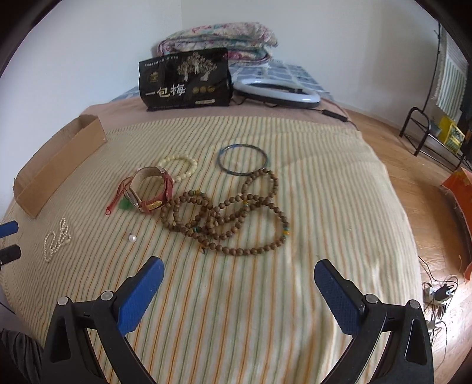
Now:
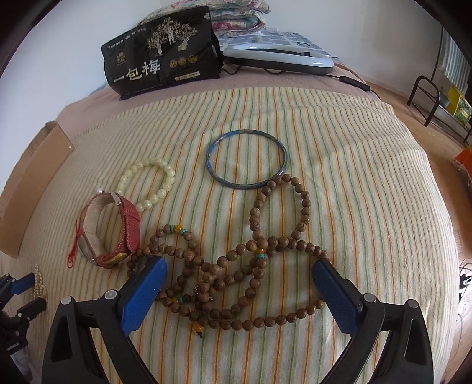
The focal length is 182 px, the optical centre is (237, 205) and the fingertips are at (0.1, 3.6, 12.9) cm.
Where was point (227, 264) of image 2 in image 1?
[224, 207]
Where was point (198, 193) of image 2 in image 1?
[212, 176]
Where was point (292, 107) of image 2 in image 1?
[277, 132]
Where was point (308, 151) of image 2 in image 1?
[282, 158]
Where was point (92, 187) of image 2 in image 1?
[131, 167]
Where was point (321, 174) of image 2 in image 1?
[288, 171]
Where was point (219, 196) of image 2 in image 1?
[224, 178]
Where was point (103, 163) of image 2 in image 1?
[140, 153]
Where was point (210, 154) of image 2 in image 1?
[220, 155]
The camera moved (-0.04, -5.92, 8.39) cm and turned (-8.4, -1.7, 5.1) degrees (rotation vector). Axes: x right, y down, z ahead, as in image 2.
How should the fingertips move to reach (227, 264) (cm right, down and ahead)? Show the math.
In image 1: (224, 207)
Lens distortion: small
With the camera's turn undone = (224, 207) rotated by (8.4, 1.7, -5.1) degrees = (228, 181)
Parallax in y = 181 - 264 = -83 px
Pixels from centre = 181 - 205 = -24 px
Depth = (focal length * move down - pixels from centre * move ahead) / parallax = (182 * (-5.92) - (-24) * 8.39) / (-83) = (-1077.44 - (-201.36)) / (-83) = -876.08 / (-83) = 10.6 cm
Right of the camera: about -0.6 cm
Down from the camera: about 3.6 cm
From the fingertips = (right, down, depth) - fingertips = (-0.6, 3.6, 10.6) - (0.1, 3.6, 12.9) = (-0.7, 0.0, -2.3) cm
If I closed now, would that point be between the fingertips? yes
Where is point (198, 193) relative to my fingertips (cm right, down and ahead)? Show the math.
In image 1: (212, 176)
Lens distortion: small
With the camera's turn undone = (212, 176) rotated by (8.4, 1.7, -5.1) degrees = (213, 150)
Parallax in y = 150 - 193 = -43 px
Pixels from centre = 150 - 205 = -55 px
Depth = (focal length * move down - pixels from centre * move ahead) / parallax = (182 * (-5.92) - (-55) * 8.39) / (-43) = (-1077.44 - (-461.45)) / (-43) = -615.99 / (-43) = 14.3 cm
Right of the camera = (x - centre x) * depth / focal length = (198 - 237) * 14.3 / 182 = -3.1 cm
Down from the camera = (y - centre y) * depth / focal length = (193 - 205) * 14.3 / 182 = -0.9 cm
From the fingertips = (right, down, depth) - fingertips = (-3.1, -0.9, 14.3) - (0.1, 3.6, 12.9) = (-3.2, -4.5, 1.4) cm
If I closed now, would that point be between the fingertips? no
